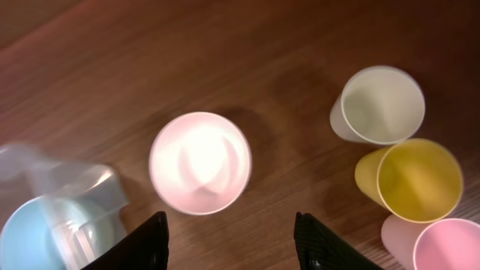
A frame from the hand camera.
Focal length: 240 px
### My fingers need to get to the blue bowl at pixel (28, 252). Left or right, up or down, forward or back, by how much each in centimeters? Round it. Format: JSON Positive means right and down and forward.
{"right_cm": -25, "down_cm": 18, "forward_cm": 13}

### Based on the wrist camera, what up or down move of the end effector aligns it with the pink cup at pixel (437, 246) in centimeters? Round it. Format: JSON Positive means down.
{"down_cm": 17}

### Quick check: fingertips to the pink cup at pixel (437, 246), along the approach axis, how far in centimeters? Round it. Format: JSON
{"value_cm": 13}

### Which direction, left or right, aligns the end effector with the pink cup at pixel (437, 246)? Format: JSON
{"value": "right"}

